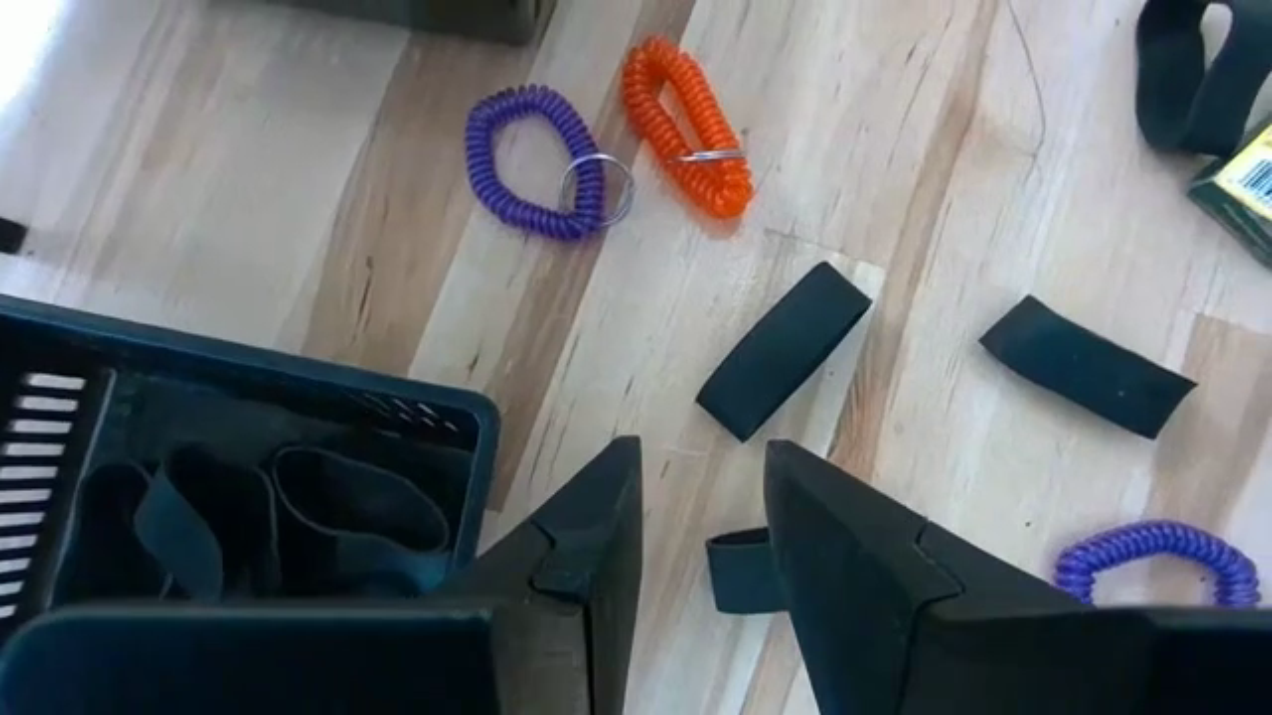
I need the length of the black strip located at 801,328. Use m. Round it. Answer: approximately 0.06 metres
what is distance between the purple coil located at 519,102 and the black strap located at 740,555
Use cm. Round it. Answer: approximately 16 centimetres
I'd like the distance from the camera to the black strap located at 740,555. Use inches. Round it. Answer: approximately 7 inches
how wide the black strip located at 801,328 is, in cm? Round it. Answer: approximately 2 centimetres
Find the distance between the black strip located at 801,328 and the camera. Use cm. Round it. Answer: approximately 19 centimetres
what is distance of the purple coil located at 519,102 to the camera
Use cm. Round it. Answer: approximately 21 centimetres
